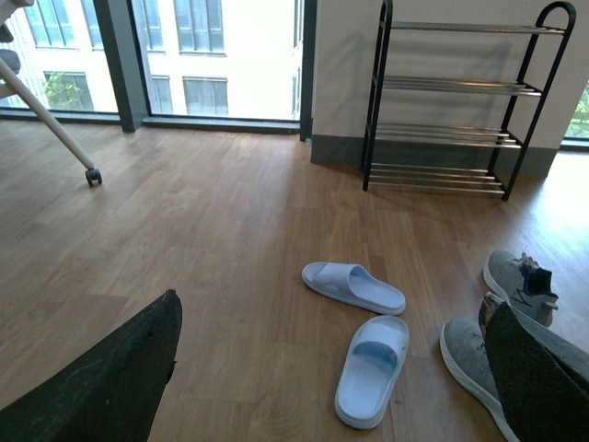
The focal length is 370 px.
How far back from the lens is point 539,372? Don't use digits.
Eight centimetres
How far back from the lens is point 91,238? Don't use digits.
One hundred one centimetres
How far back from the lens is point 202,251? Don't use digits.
Ninety-five centimetres
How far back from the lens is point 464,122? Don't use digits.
One hundred thirty-two centimetres
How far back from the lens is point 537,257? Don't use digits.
Ninety-three centimetres
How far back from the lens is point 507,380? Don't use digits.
Nine centimetres
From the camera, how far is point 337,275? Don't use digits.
Seventy-eight centimetres
